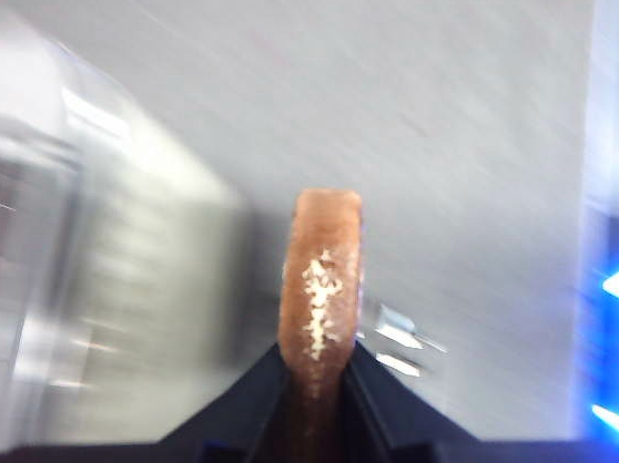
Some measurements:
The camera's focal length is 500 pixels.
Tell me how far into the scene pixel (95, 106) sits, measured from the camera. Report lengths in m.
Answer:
Pixel (95, 106) is at a depth of 0.225m.
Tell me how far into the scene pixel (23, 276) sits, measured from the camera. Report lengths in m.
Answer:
Pixel (23, 276) is at a depth of 0.203m.
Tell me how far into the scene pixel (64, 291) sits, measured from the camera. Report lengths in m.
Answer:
Pixel (64, 291) is at a depth of 0.210m.
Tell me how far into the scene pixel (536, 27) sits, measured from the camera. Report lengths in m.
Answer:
Pixel (536, 27) is at a depth of 0.361m.
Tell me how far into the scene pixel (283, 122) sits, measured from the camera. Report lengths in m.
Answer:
Pixel (283, 122) is at a depth of 0.389m.
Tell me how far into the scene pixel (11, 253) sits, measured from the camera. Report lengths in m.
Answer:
Pixel (11, 253) is at a depth of 0.205m.
